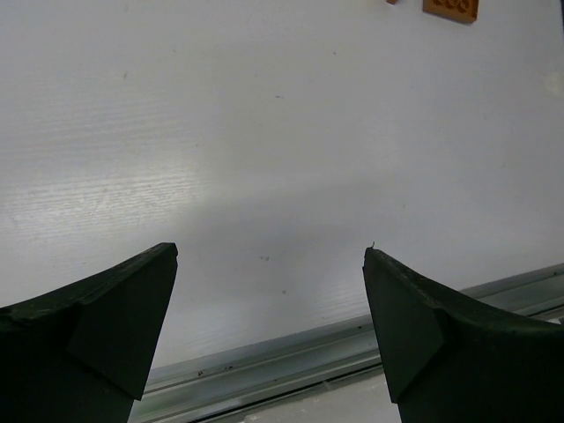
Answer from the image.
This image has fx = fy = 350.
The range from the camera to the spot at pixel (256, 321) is 34.3 centimeters.
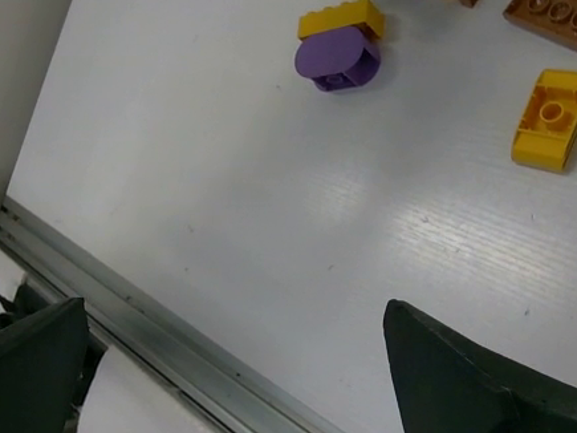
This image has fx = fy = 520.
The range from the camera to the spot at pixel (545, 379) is 8.9 centimeters.
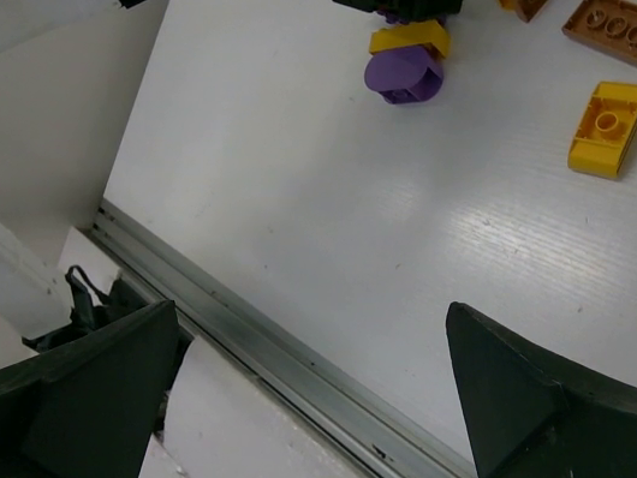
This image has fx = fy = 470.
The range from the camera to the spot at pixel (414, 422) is 37.7 centimeters.
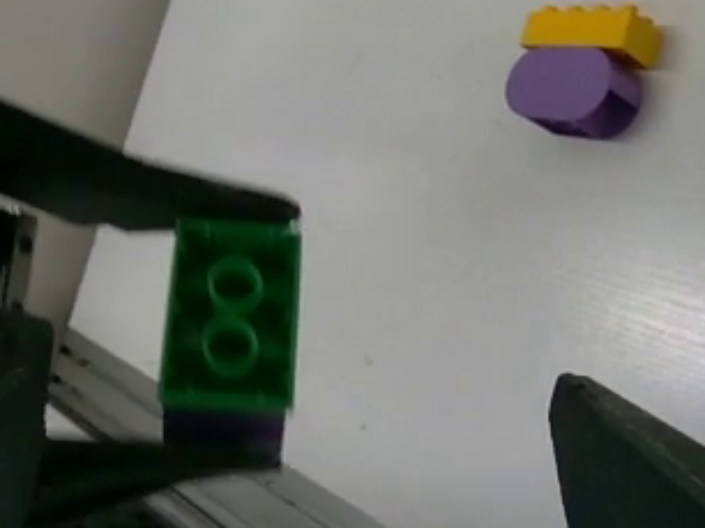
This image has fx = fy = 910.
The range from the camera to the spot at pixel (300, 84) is 66.3 centimeters.
